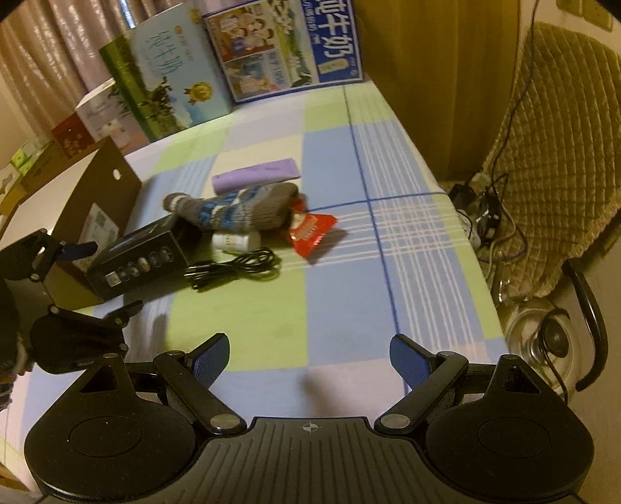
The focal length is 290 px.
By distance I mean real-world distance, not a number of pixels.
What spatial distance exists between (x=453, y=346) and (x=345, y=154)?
0.913ft

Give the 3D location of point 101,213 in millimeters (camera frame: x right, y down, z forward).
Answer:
(-295, -76, 326)

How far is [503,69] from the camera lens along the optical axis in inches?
20.52

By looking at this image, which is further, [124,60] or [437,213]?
[124,60]

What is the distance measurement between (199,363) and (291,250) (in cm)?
20.5

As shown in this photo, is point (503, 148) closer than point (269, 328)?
No

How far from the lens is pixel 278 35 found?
414mm

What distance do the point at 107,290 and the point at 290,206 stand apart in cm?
22.9

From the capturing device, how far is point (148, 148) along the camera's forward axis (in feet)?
1.76

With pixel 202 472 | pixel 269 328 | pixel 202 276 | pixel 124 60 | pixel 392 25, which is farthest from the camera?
pixel 392 25

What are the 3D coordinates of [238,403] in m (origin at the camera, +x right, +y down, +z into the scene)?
(-0.060, 0.112, 0.217)

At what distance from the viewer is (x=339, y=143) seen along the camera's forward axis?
0.39 m

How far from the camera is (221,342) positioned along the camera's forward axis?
0.402ft

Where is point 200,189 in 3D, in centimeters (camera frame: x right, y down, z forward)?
(-16.2, -11.4, 39.3)

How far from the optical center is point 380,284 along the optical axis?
0.837ft

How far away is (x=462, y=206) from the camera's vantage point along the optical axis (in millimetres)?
632

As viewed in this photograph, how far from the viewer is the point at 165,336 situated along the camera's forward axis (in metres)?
0.27

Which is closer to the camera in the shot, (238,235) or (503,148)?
(238,235)

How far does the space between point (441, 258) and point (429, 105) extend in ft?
1.98

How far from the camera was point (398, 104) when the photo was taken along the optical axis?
63.9cm

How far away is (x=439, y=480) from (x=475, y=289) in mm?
231

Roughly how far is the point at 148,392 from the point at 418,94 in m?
0.80

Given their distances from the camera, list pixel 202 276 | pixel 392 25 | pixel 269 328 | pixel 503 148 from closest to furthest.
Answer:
pixel 269 328 < pixel 202 276 < pixel 392 25 < pixel 503 148
